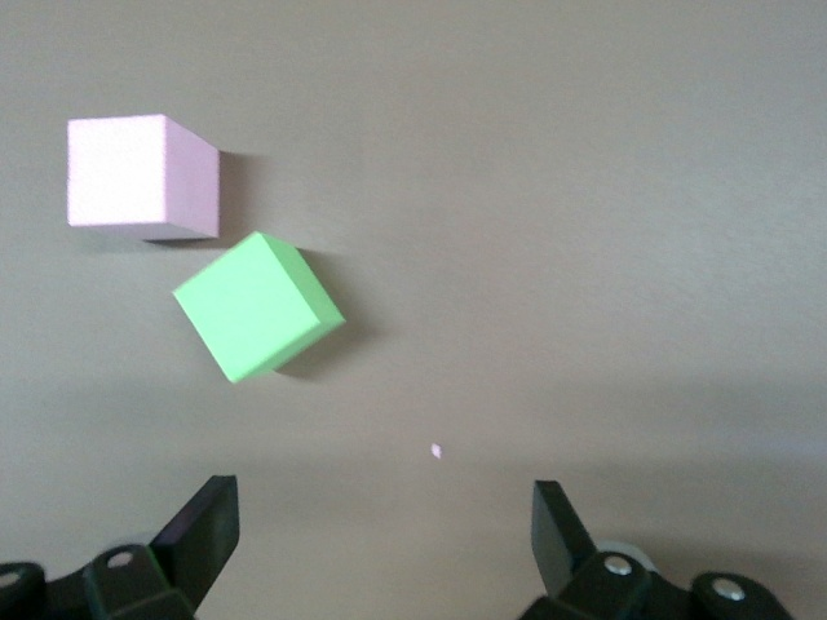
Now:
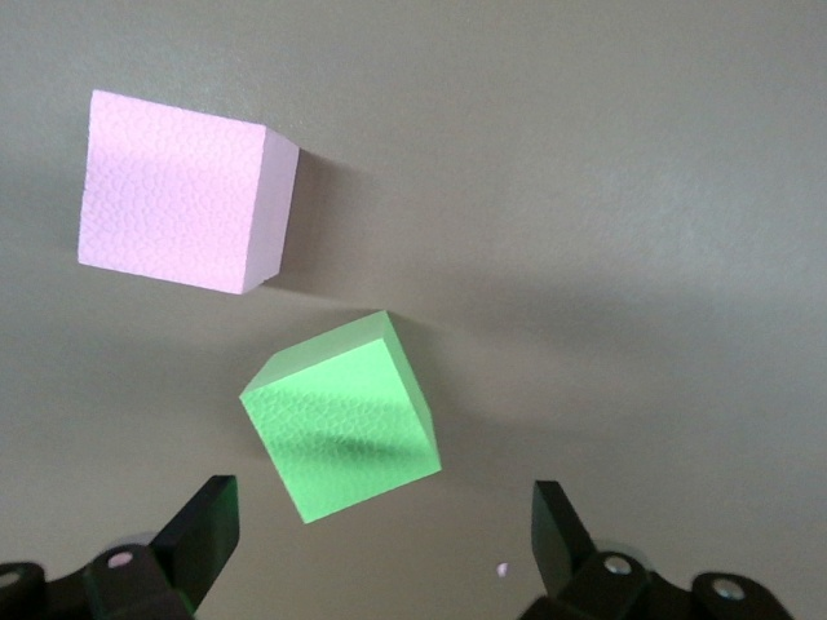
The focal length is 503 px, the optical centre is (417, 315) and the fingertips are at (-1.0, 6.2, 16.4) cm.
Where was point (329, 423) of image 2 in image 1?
[235, 301]
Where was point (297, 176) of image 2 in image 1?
[221, 168]
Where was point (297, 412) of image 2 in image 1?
[212, 296]
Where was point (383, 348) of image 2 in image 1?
[262, 241]
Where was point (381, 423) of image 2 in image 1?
[270, 293]
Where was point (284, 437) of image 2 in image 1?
[205, 314]
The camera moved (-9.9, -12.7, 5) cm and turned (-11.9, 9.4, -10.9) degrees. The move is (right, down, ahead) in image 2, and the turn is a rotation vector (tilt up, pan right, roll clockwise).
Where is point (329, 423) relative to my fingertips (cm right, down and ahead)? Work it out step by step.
Match in image 1: (235, 301)
Lens distortion: small
Corrected for the turn = (235, 301) rotated by (11.9, -9.4, 10.9) degrees = (144, 142)
Parallax in y = 142 - 423 = -281 px
Pixels from centre = 142 - 315 = -173 px
Depth = (focal length * move down - pixels from centre * move ahead) / parallax = (503 * (-12.7) - (-173) * 5) / (-281) = (-6388.1 - (-865)) / (-281) = -5523.1 / (-281) = 19.7 cm
Right of the camera = (x - centre x) * depth / focal length = (329 - 417) * 19.7 / 503 = -3.4 cm
Down from the camera = (y - centre y) * depth / focal length = (423 - 315) * 19.7 / 503 = 4.2 cm
Offset = (right, down, depth) - fingertips = (-3.4, 4.2, 19.7) - (-1.0, 6.2, 16.4) = (-2.4, -2.0, 3.3) cm
If I closed now, would that point be between the fingertips? no
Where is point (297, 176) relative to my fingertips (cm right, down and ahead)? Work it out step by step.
Match in image 1: (221, 168)
Lens distortion: small
Corrected for the turn = (221, 168) rotated by (11.9, -9.4, 10.9) degrees = (142, -24)
Parallax in y = -24 - 176 = -200 px
Pixels from centre = -24 - 315 = -339 px
Depth = (focal length * move down - pixels from centre * move ahead) / parallax = (503 * (-12.7) - (-339) * 5) / (-200) = (-6388.1 - (-1695)) / (-200) = -4693.1 / (-200) = 23.5 cm
Right of the camera = (x - centre x) * depth / focal length = (297 - 417) * 23.5 / 503 = -5.6 cm
Down from the camera = (y - centre y) * depth / focal length = (176 - 315) * 23.5 / 503 = -6.5 cm
Offset = (right, down, depth) - fingertips = (-5.6, -6.5, 23.5) - (-1.0, 6.2, 16.4) = (-4.6, -12.7, 7.1) cm
If I closed now, would that point be between the fingertips? no
